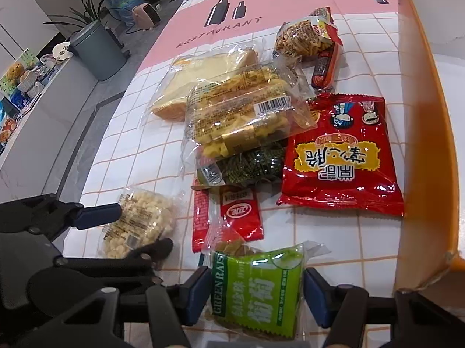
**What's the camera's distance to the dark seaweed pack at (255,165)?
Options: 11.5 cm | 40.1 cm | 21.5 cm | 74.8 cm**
21.5 cm

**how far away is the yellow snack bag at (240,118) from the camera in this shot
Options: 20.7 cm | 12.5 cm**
20.7 cm

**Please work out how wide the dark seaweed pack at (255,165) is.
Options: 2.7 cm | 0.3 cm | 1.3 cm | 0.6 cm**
2.7 cm

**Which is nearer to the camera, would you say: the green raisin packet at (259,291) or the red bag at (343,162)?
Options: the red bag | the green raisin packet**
the green raisin packet

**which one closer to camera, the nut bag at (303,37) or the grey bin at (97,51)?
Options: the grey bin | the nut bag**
the nut bag

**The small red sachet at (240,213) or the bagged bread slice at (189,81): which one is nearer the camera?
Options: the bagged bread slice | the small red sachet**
the small red sachet

